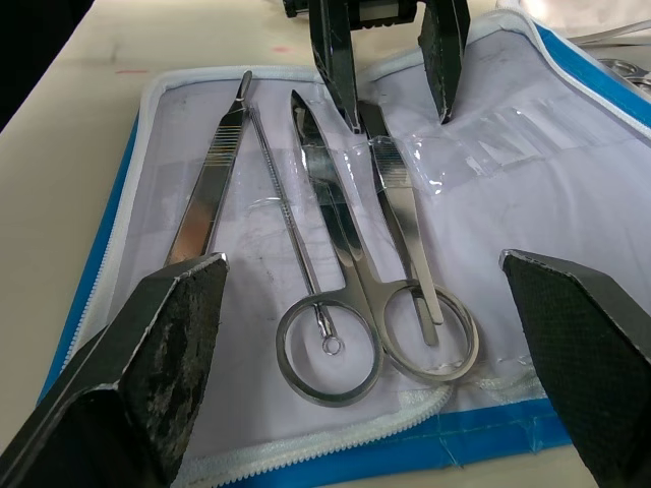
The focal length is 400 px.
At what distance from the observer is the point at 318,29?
6.32 inches

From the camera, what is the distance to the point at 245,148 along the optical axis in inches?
5.55

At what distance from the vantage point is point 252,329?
0.323 feet

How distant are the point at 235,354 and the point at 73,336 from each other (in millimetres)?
43

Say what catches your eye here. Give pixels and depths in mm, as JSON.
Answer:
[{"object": "instruments", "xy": [346, 253], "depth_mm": 112}]

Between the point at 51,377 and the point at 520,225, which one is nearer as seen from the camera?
the point at 51,377

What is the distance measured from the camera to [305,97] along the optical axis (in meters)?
0.168

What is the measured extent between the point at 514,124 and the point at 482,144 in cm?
1.8

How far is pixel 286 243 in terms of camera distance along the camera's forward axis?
0.116 m

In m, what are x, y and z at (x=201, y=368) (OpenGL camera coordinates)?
(-0.025, -0.026, -0.081)

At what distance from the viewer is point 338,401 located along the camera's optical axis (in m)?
0.085

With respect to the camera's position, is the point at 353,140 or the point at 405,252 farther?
the point at 353,140

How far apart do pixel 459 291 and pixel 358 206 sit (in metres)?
0.040

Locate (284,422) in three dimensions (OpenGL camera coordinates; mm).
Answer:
(-9, -38, -83)

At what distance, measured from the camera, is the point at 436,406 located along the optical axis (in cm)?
8.5

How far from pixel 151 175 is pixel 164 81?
58 millimetres

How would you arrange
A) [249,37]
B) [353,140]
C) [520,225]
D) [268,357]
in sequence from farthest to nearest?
[249,37]
[353,140]
[520,225]
[268,357]

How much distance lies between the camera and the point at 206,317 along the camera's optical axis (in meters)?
0.085
